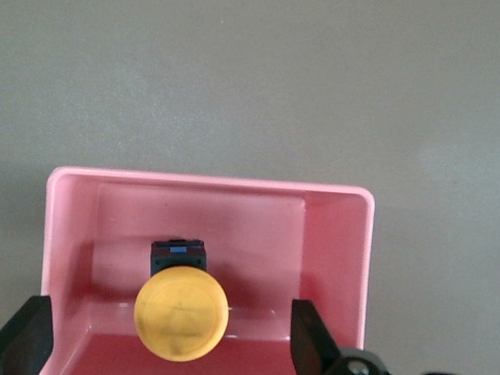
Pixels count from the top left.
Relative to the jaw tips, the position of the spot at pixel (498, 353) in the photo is lower.
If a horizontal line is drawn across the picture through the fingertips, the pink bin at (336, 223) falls above it.
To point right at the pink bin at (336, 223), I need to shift 81 millimeters to the right and 22 millimeters up.
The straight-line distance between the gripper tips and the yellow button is 4 millimeters.
